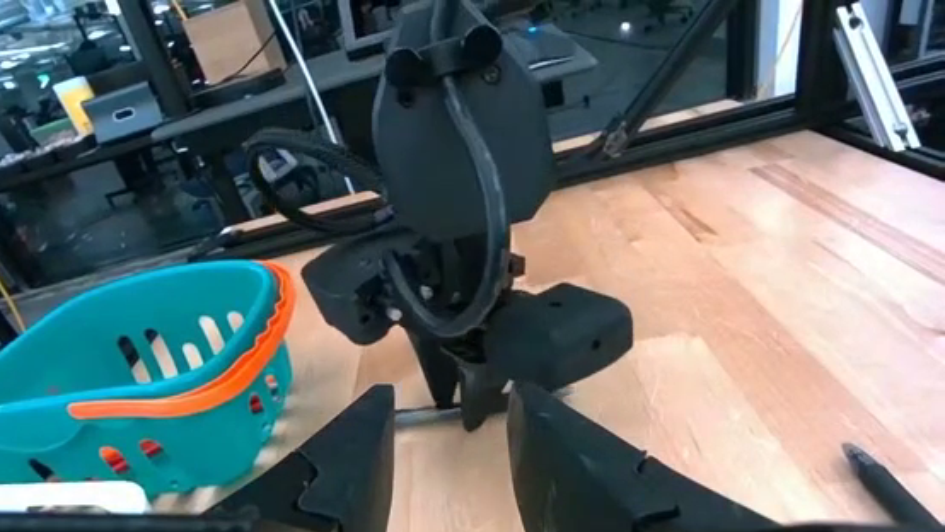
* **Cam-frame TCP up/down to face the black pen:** Down
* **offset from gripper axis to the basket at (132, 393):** Left: 6 inches, down: 3 inches
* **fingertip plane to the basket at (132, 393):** 6 inches
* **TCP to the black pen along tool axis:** 4 inches
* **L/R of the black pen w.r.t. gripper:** Right
